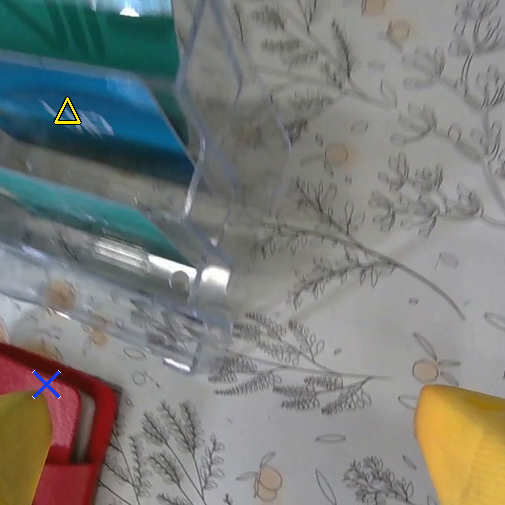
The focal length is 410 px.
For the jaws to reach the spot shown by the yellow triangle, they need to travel 4.5 cm to the left, 5.9 cm up and 4.9 cm forward.
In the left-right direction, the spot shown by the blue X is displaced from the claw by 8.0 cm to the left.
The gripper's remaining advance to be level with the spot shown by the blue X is 6.9 cm.
